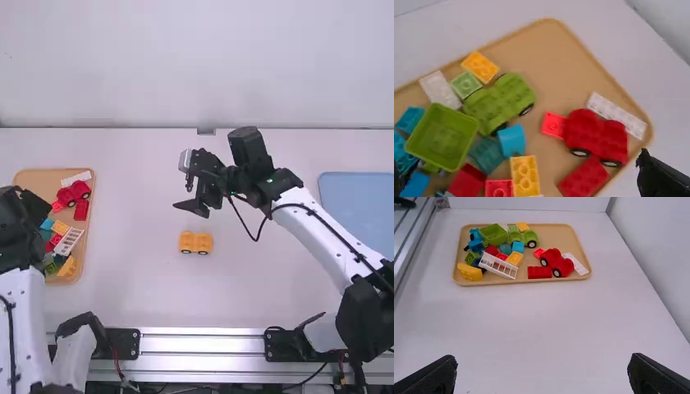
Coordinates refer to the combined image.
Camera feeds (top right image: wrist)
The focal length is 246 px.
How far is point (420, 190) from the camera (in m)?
0.259
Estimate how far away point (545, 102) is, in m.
0.370
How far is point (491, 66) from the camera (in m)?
0.356
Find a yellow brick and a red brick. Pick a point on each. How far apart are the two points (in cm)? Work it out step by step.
Yellow brick: at (525, 177), depth ≈ 29.7 cm
Red brick: at (499, 194), depth ≈ 28.2 cm
Difference in the image plane ≈ 3.4 cm
Depth difference = 29.7 − 28.2 = 1.5 cm
Straight-line distance = √(difference in the image plane² + depth difference²) = √(3.4² + 1.5²) = 3.7 cm
